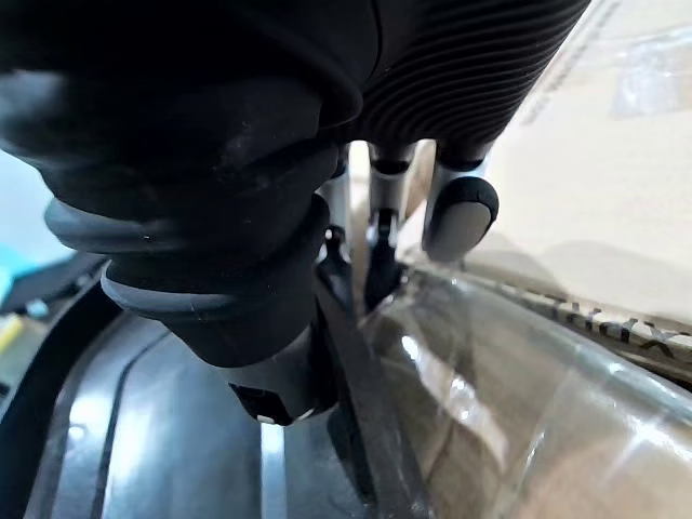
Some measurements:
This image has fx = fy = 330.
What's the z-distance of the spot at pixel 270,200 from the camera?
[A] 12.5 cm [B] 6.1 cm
B
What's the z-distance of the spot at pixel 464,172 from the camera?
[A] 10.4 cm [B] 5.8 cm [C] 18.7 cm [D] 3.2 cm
A
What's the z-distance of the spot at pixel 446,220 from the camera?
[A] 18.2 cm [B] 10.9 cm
B
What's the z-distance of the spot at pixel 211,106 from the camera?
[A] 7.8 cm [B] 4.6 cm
B
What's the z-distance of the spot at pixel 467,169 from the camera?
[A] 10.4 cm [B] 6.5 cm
A
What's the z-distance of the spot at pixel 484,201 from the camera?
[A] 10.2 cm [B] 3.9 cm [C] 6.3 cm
A
